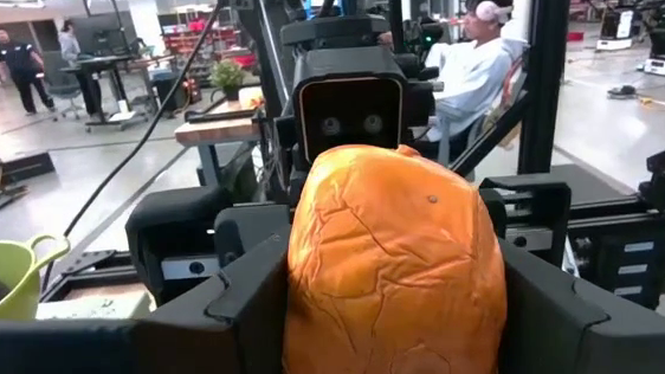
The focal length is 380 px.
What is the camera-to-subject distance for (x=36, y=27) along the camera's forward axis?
5.049 metres

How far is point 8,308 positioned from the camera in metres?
0.230

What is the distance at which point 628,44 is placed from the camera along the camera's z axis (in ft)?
15.571

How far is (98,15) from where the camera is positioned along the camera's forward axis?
4799 mm

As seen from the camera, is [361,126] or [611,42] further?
[611,42]

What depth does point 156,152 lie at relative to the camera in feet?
14.311

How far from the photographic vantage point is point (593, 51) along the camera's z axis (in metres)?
4.971

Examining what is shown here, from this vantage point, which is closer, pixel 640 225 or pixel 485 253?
pixel 485 253

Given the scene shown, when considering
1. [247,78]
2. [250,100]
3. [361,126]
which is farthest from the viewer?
[247,78]

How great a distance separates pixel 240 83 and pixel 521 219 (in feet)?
7.048

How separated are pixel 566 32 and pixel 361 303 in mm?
599

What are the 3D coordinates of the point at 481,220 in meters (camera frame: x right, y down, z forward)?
(0.032, 0.007, 0.082)

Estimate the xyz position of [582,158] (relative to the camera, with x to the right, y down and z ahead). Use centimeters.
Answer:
(195.3, -22.6, 288.4)

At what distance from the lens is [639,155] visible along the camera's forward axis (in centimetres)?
279.7

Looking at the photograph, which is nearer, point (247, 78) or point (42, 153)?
point (247, 78)

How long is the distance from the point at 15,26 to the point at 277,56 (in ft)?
21.252

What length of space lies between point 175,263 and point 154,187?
354.2 cm

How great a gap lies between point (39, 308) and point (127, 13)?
558.8 centimetres

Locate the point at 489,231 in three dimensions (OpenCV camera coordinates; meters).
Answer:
(0.034, 0.010, 0.082)

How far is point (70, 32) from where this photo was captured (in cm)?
483.3

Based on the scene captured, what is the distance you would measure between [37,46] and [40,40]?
0.098m

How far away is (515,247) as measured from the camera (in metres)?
0.088

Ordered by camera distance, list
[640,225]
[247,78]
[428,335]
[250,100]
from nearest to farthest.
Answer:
[428,335]
[640,225]
[250,100]
[247,78]
